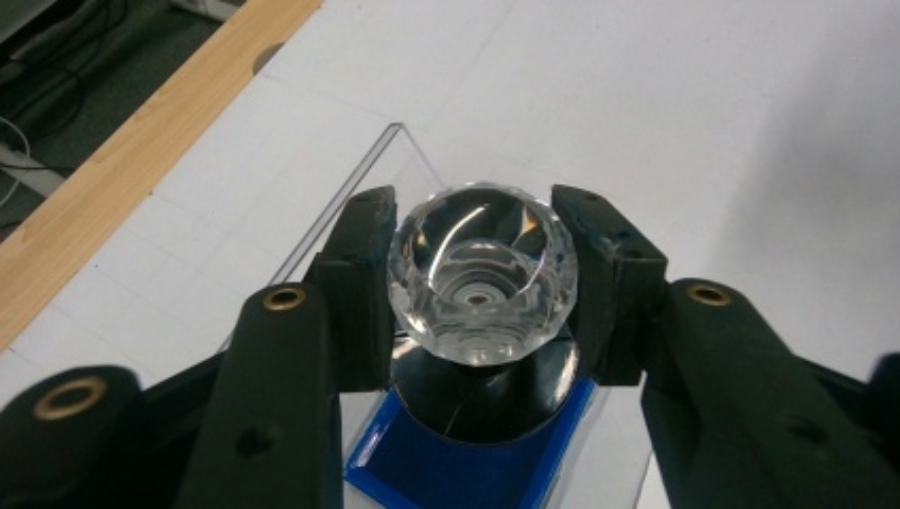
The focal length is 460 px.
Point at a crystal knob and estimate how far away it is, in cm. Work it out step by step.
Position in the image: (482, 264)
Endpoints: (482, 183), (482, 365)
Size in the image = 365 - 183 = 182 px
Actual size ≈ 3.8 cm
Distance = focal length × actual size / size in the image = 460 × 3.8 / 182 = 9.6 cm
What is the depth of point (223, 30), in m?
0.41
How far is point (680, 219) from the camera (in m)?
0.26
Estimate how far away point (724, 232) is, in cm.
25.0
